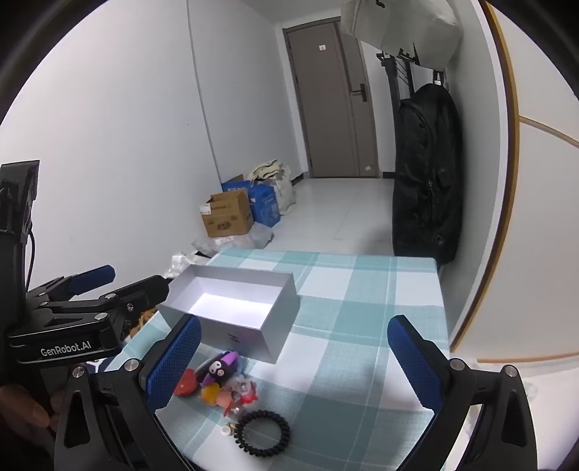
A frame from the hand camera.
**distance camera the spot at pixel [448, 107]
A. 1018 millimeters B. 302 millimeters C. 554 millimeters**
B. 302 millimeters

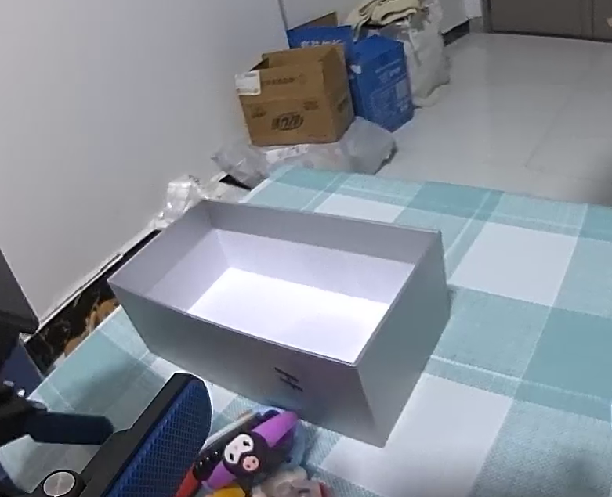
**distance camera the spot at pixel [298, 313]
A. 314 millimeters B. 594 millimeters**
A. 314 millimeters

